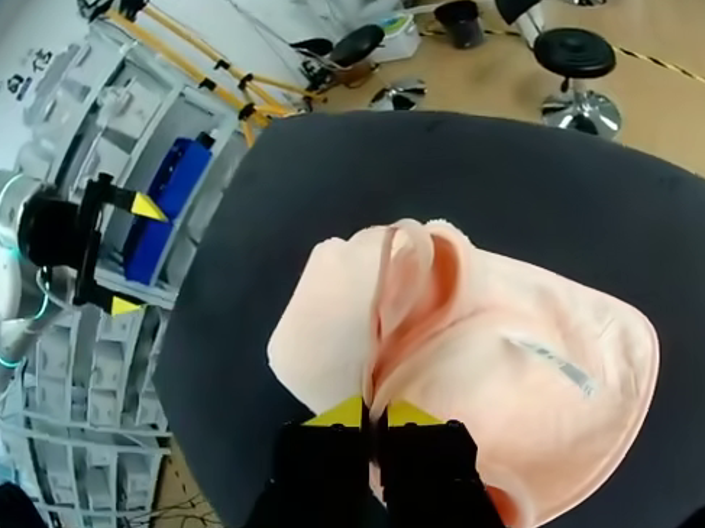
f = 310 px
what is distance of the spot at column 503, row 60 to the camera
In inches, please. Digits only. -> 48.0
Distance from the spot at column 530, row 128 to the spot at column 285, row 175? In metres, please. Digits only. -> 0.373
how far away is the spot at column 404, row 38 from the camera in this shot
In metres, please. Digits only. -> 1.496
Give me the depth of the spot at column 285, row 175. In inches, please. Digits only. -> 19.2
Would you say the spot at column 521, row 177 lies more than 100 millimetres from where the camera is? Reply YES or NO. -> YES
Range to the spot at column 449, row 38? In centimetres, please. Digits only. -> 151.2
